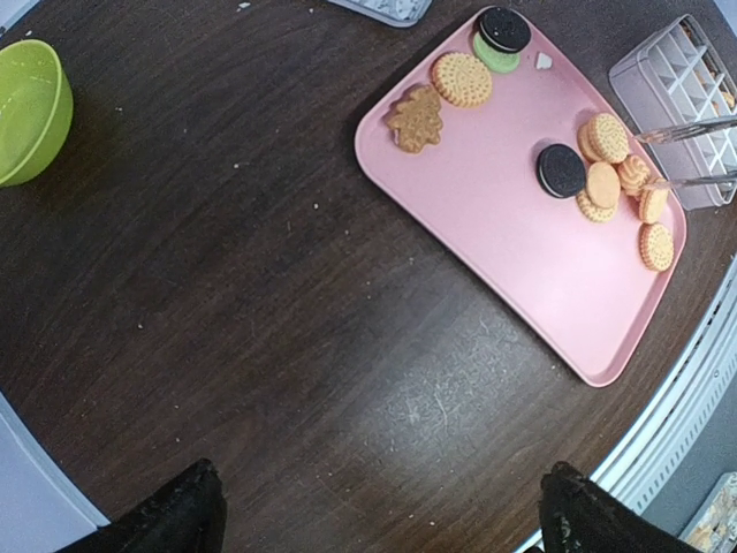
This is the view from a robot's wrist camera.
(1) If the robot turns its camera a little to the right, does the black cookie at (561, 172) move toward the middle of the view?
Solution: yes
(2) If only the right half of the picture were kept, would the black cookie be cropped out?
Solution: no
